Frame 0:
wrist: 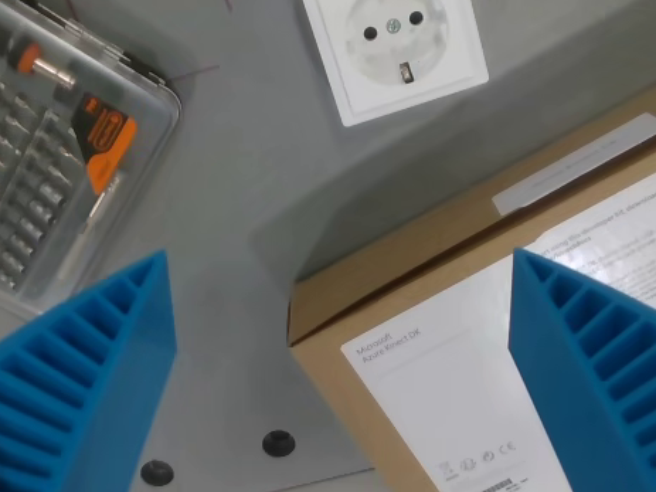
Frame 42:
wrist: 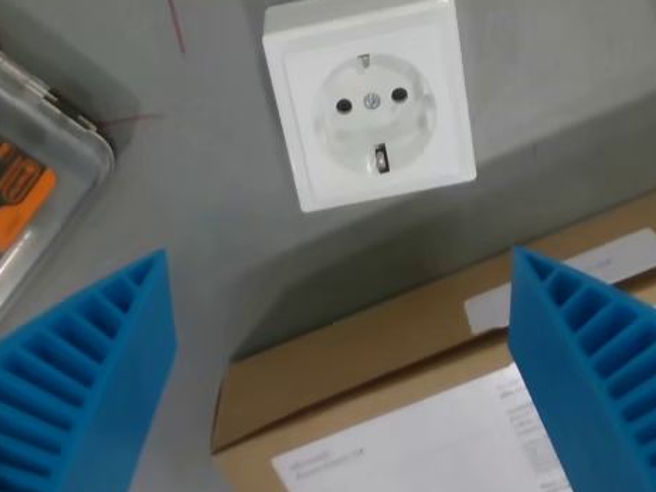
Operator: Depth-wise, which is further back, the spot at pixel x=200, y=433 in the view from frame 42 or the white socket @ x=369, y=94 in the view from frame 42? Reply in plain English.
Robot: Looks like the spot at pixel x=200, y=433 in the view from frame 42.
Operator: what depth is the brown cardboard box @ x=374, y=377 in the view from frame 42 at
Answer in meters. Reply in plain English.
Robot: The brown cardboard box @ x=374, y=377 in the view from frame 42 sits about 0.307 m away.
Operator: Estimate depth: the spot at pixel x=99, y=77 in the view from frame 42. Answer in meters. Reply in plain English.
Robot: About 0.322 m.
